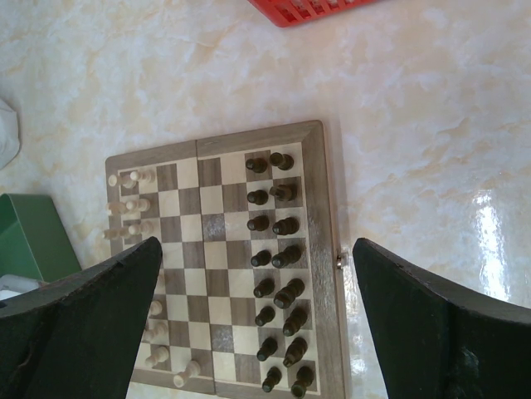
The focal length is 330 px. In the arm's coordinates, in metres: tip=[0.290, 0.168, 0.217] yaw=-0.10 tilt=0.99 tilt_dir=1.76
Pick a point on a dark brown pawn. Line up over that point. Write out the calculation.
Dark brown pawn: at (270, 345)
Spot straight below the gripper: (332, 232)
Gap right in the picture ≈ -0.063 m
Gap up in the picture ≈ -0.115 m
Picture right, in the arm's axes = (cos(yaw), sin(yaw)) = (cos(-0.10), sin(-0.10)) = (0.995, -0.100)
Picture up, in the arm's axes = (-sin(yaw), cos(yaw)) = (0.100, 0.995)
Move = gap right · picture right + gap up · picture up = -0.063 · (0.995, -0.100) + (-0.115) · (0.100, 0.995) = (-0.074, -0.108) m
New position = tip + move = (0.290, 0.168) + (-0.074, -0.108) = (0.216, 0.060) m
Distance to move = √((-0.074)² + (-0.108)²) = 0.131 m
Lined up before the move (within 0.02 m)? 0.131 ≥ 0.02, so no
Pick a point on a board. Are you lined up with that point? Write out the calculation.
Board: at (200, 211)
Spot straight below the gripper: (332, 232)
Gap right in the picture ≈ -0.148 m
Gap up in the picture ≈ 0.021 m
Picture right, in the arm's axes = (cos(yaw), sin(yaw)) = (cos(-0.10), sin(-0.10)) = (0.995, -0.100)
Picture up, in the arm's axes = (-sin(yaw), cos(yaw)) = (0.100, 0.995)
Move = gap right · picture right + gap up · picture up = -0.148 · (0.995, -0.100) + 0.021 · (0.100, 0.995) = (-0.145, 0.036) m
New position = tip + move = (0.290, 0.168) + (-0.145, 0.036) = (0.145, 0.204) m
Distance to move = √((-0.145)² + 0.036²) = 0.149 m
Lined up (within 0.02 m)? 0.149 ≥ 0.02, so no
